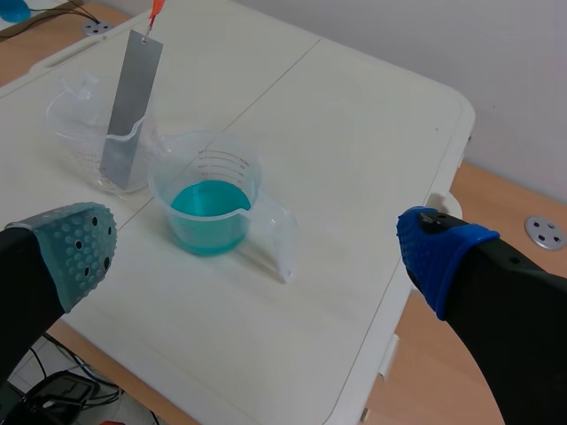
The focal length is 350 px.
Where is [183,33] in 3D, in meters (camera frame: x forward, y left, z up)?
(0.552, 0.168, 0.285)

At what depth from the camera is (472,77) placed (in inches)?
25.55

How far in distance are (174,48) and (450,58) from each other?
0.495m

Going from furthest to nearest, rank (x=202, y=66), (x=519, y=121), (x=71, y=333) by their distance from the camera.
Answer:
(x=519, y=121), (x=202, y=66), (x=71, y=333)

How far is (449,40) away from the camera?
622 mm

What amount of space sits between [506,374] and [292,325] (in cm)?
25.6

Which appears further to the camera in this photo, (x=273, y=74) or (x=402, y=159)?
(x=273, y=74)

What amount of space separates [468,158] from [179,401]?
2.486 ft

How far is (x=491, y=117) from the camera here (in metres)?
0.685

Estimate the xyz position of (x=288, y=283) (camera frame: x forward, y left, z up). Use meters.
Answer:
(0.337, 0.000, -0.071)

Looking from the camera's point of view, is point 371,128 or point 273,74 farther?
point 273,74

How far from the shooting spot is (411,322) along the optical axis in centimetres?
53.3

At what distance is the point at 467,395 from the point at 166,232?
462 mm

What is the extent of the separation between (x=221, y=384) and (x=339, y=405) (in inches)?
3.86

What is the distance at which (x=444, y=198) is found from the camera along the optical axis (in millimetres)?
425

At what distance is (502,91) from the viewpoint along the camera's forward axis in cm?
64.0

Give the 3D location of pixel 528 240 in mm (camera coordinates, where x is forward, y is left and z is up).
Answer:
(685, -480, -60)

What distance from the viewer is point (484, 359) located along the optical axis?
79 mm

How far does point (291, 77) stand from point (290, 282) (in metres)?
0.326

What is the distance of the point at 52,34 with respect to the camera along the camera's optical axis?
2.853 feet

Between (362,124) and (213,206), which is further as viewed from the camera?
(362,124)

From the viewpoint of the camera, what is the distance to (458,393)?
0.482 m

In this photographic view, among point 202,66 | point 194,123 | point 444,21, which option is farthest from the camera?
point 444,21
